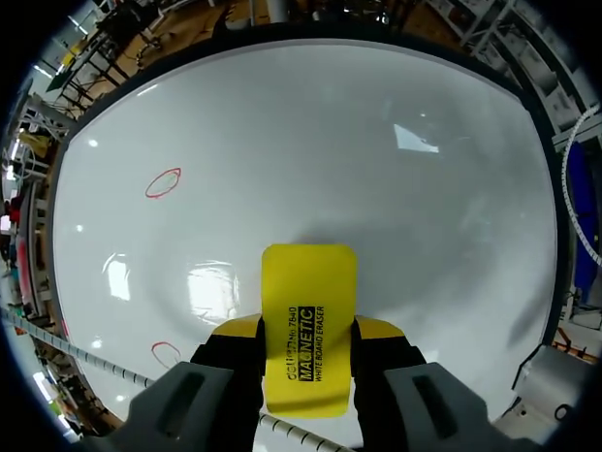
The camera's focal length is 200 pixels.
How far apart are pixel (334, 355) and pixel (286, 232) in real space, point to point?
Options: 0.08 metres | 0.13 metres
0.08 metres
What's the camera's distance to pixel (388, 113)?
Options: 0.32 metres | 0.14 metres | 0.21 metres
0.14 metres
From the camera, how far is pixel (334, 355)?
Options: 0.05 metres | 0.08 metres | 0.03 metres | 0.13 metres
0.08 metres
Please compute the straight-line distance between pixel (459, 236) and pixel (388, 113).
Options: 0.12 metres | 0.06 metres
0.12 metres
What distance separates pixel (327, 77) from the camera?
Options: 0.14 metres | 1.28 metres | 0.30 metres | 0.62 metres
0.14 metres
What depth would a depth sensor at the camera report for pixel (262, 81)?
Options: 0.15 metres | 0.07 metres | 0.10 metres
0.15 metres
How far is pixel (286, 232) from me, looking through this camera?
Options: 0.28 metres | 0.14 metres
0.14 metres
Pixel (445, 165) — depth?
Options: 0.07 metres | 0.13 metres
0.13 metres
